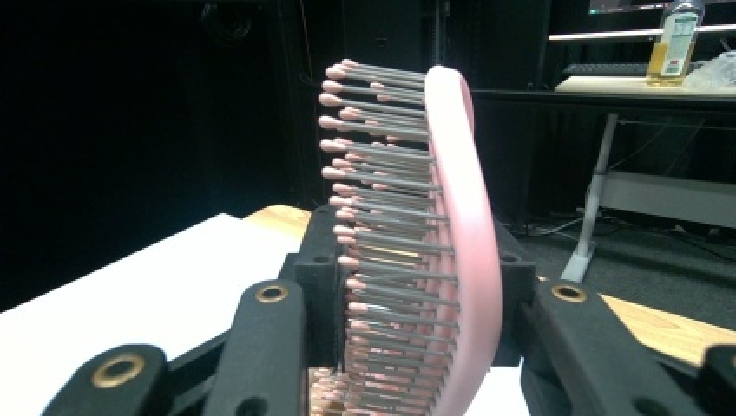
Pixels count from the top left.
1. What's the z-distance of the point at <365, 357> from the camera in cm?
8.6
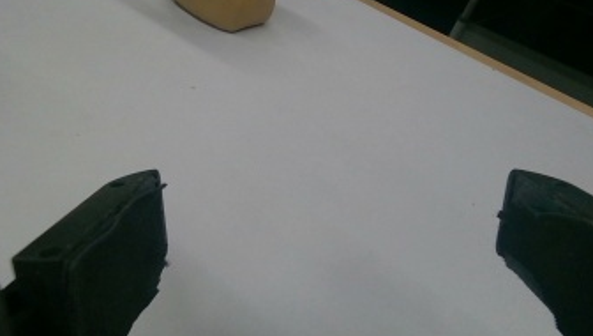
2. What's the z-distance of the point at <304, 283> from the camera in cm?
15.3
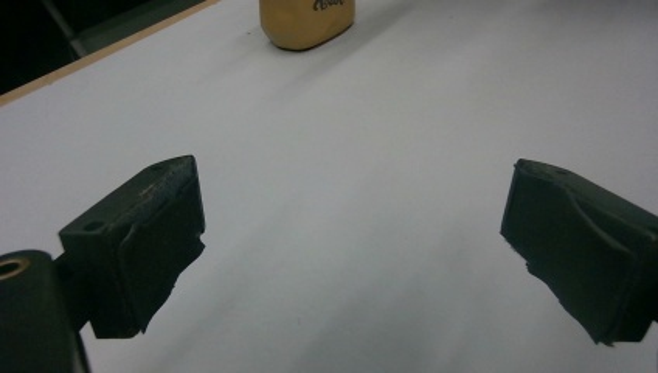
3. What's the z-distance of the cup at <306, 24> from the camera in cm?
26.7
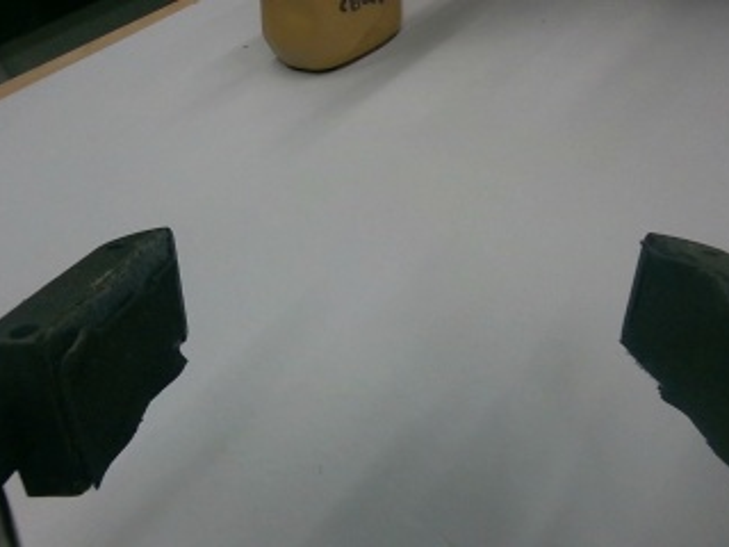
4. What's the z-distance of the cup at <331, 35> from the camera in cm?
26.7
